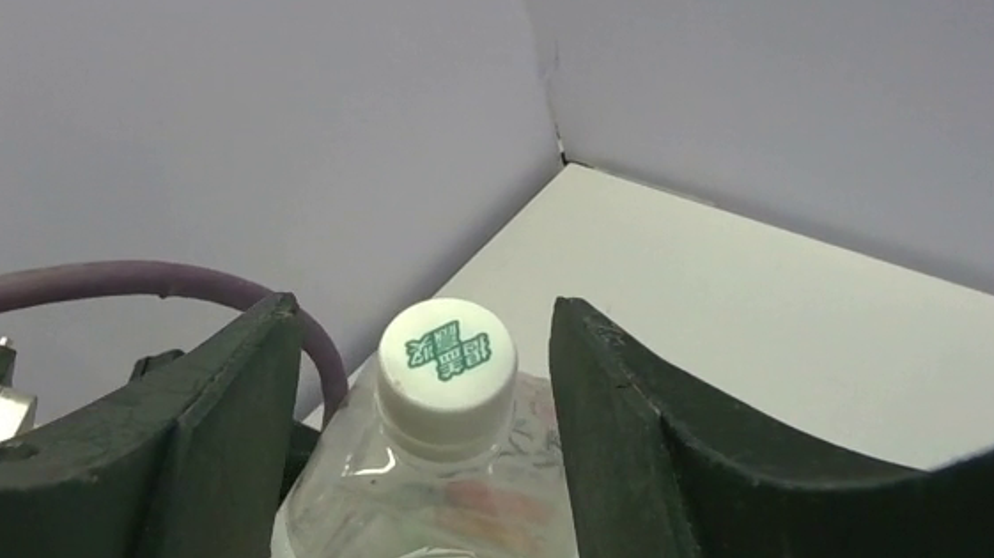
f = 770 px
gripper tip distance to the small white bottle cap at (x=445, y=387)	1.8 centimetres
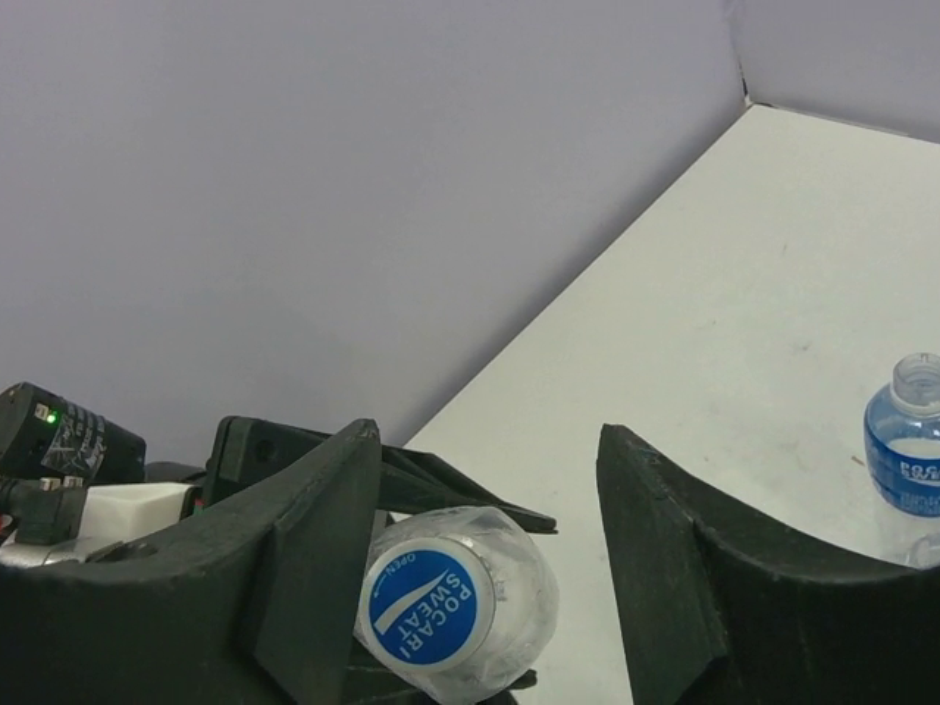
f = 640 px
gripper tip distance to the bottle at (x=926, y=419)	30.9 centimetres
